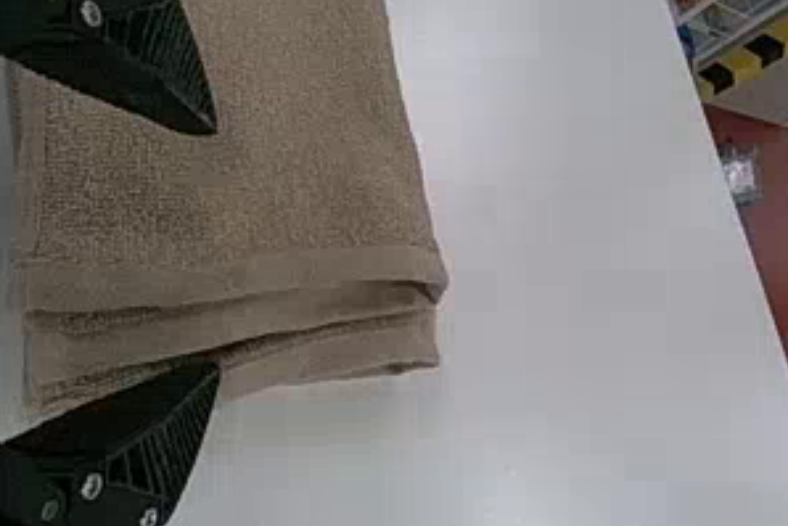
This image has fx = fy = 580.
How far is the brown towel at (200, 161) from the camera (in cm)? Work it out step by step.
True size ~ 16.5 cm
Edges: (20, 177), (412, 144)
Size in pixels = sqrt((412 - 20)**2 + (177 - 144)**2) = 393 px
Depth = focal length * true size / size in pixels = 580 * 16.5 / 393 = 24.4 cm
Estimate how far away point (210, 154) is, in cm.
23.6
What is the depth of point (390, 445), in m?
0.259
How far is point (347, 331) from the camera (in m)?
0.245
